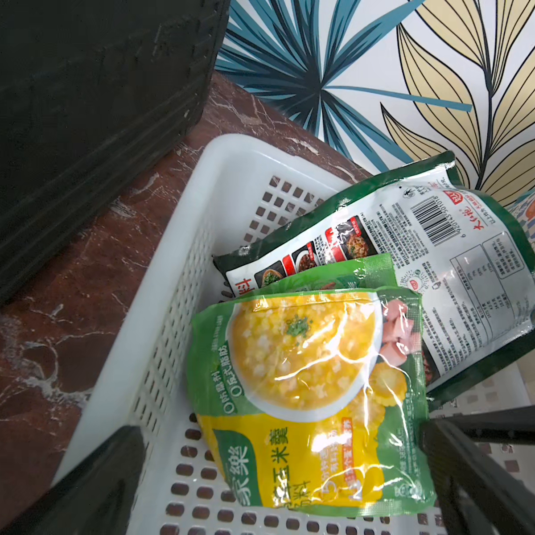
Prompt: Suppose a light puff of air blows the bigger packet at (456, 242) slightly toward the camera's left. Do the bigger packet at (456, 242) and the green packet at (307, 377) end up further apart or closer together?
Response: closer together

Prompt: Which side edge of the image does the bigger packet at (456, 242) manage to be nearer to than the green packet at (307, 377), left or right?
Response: right

